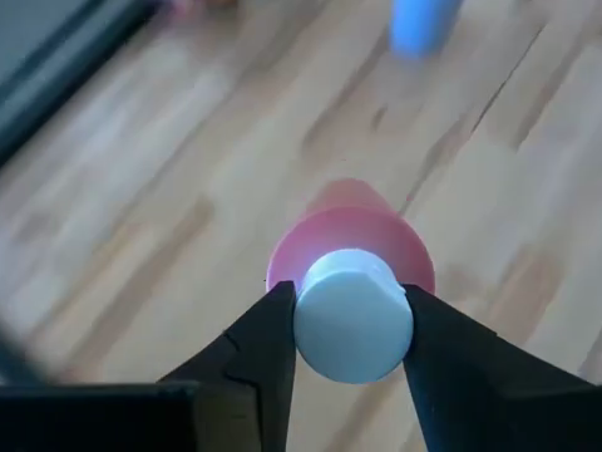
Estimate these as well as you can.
the spot at pixel (327,409) depth value: 32 cm
front-most of the spot at pixel (57,199), the spot at pixel (287,259): The spot at pixel (287,259)
the spot at pixel (404,263) or the spot at pixel (24,209) in front: The spot at pixel (404,263)
Distance (the spot at pixel (24,209), the spot at pixel (47,205)): 2 cm
measured depth of the spot at pixel (47,205): 40 cm
